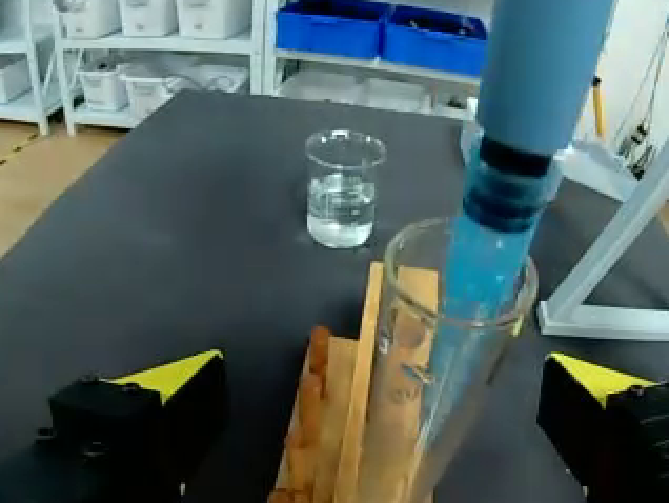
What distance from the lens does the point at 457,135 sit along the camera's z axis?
575 millimetres

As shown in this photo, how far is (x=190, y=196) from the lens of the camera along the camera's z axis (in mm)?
428

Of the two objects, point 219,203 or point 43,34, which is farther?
point 43,34

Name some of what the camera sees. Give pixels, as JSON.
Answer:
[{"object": "test tube", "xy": [432, 409]}, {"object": "beaker", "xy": [341, 186]}]

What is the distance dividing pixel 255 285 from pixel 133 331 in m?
0.102

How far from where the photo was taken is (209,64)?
2023 millimetres

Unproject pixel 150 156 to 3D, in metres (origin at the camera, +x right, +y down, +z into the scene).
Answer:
(-0.218, -0.105, 0.481)

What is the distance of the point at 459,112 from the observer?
6.371ft

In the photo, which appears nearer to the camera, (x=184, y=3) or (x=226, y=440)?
(x=226, y=440)

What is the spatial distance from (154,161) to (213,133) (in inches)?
3.64

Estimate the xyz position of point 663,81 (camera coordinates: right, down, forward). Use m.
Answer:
(1.830, -0.922, 1.844)

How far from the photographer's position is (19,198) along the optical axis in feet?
5.427

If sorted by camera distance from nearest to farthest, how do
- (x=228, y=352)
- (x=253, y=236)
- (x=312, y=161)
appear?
(x=228, y=352) < (x=312, y=161) < (x=253, y=236)

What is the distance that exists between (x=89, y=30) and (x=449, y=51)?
1686 millimetres

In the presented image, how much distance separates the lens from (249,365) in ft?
0.934

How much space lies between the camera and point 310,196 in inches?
14.56

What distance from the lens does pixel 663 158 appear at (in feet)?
0.710

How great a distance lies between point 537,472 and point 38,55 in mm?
3007
